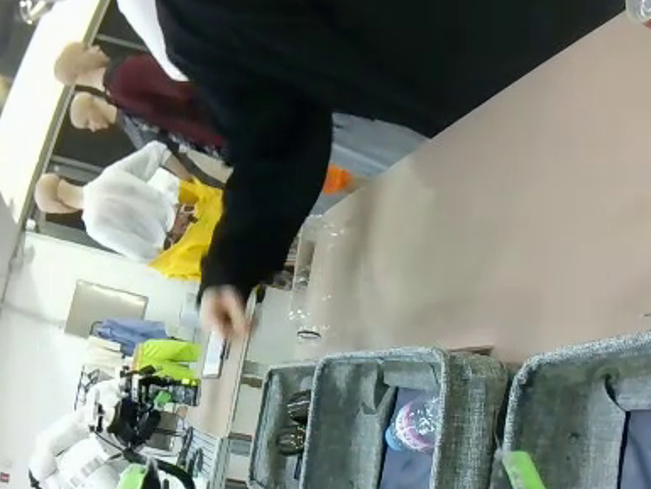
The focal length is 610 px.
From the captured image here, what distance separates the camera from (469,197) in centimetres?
73.3

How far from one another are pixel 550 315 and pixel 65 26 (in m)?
5.32

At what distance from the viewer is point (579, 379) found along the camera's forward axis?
1.373 ft

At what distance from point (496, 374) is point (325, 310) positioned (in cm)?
62.5

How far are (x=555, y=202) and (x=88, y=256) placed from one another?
518.6 centimetres

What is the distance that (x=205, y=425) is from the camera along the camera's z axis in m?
2.81

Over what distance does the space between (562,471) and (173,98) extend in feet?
6.16

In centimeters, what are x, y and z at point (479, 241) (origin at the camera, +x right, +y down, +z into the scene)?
(17.4, -0.6, 68.3)

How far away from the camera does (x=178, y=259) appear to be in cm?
270.1

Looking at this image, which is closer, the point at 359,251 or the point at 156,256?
the point at 359,251

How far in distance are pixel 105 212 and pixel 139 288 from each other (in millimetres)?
2992

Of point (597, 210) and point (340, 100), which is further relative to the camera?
point (340, 100)

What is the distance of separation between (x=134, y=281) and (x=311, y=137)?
467.9 centimetres

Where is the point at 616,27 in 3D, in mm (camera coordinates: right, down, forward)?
(282, -217, 532)

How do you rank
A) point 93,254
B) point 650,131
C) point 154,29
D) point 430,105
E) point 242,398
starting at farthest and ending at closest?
1. point 93,254
2. point 242,398
3. point 154,29
4. point 430,105
5. point 650,131

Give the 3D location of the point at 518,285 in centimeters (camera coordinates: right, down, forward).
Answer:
(19.2, 3.8, 59.1)

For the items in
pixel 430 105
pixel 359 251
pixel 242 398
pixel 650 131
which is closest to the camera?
pixel 650 131

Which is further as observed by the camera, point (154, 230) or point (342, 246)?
point (154, 230)

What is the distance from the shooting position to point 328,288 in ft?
3.72

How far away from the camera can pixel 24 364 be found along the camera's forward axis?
4.69 m

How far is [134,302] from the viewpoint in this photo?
17.117 ft

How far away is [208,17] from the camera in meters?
0.73

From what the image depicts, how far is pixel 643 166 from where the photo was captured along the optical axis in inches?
18.24
